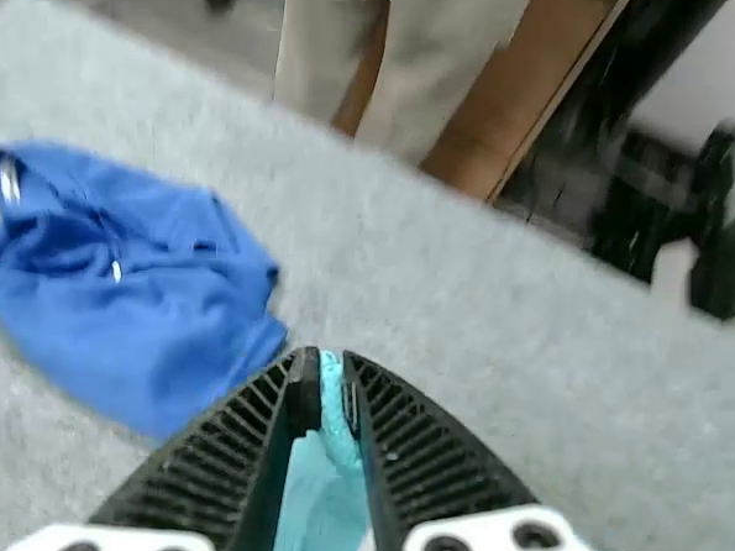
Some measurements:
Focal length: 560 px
Q: Is the spot at pixel (142, 14) nearer than 4 m to the camera or not? Return a boolean.
A: true
Q: Depth-wise, the spot at pixel (235, 489) or the spot at pixel (552, 342): which comes first?
A: That's the spot at pixel (235, 489).
Q: I want to know how far the spot at pixel (633, 419) is from the camera.
A: Somewhere near 0.436 m.
Q: Report the depth value at the spot at pixel (565, 472).
A: 0.406 m, roughly.
Q: I want to know how far the spot at pixel (295, 213) is from the camera.
A: It's about 0.491 m away.
